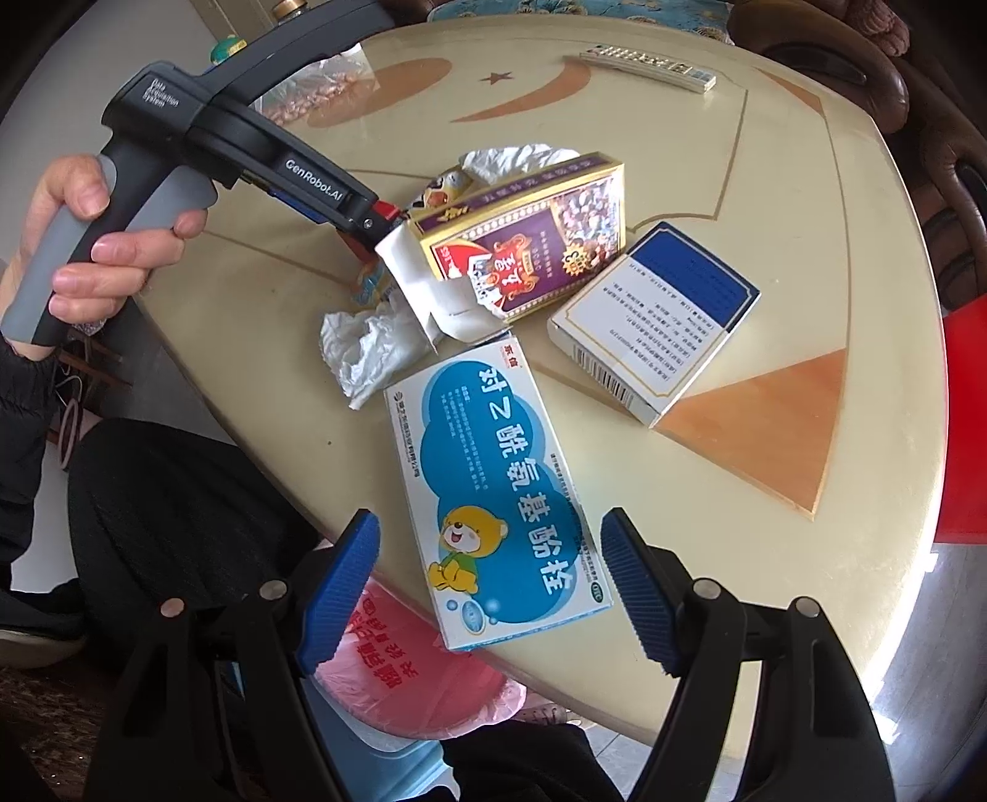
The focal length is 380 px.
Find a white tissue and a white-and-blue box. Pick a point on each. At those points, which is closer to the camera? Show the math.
White tissue: pixel (364, 346), depth ≈ 15.8 cm
White-and-blue box: pixel (512, 564), depth ≈ 12.3 cm
Compare the depths: 12.3 < 15.8
Closer: white-and-blue box
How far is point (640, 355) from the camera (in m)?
0.138
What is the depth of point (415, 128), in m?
0.264
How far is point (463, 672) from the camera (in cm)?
42.9
